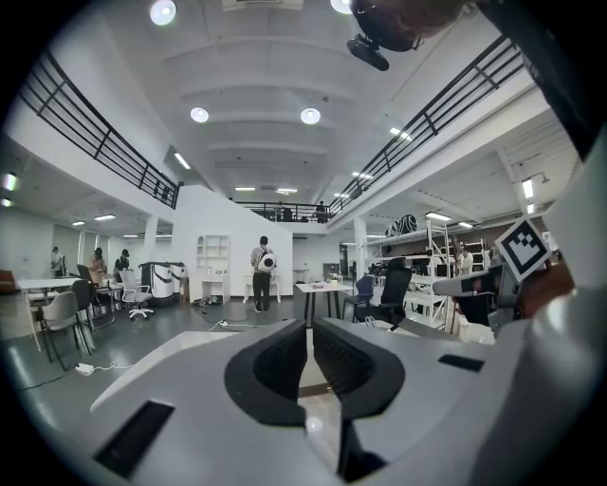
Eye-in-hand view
i need the depth for pixel column 281, row 217
Options: 5.88 meters | 3.05 meters
Answer:
5.88 meters
i need the depth for pixel column 186, row 263
Options: 3.45 meters | 1.79 meters | 0.92 meters
Answer:
3.45 meters
i need the depth for pixel column 224, row 291
Options: 2.25 meters | 3.35 meters
Answer:
3.35 meters
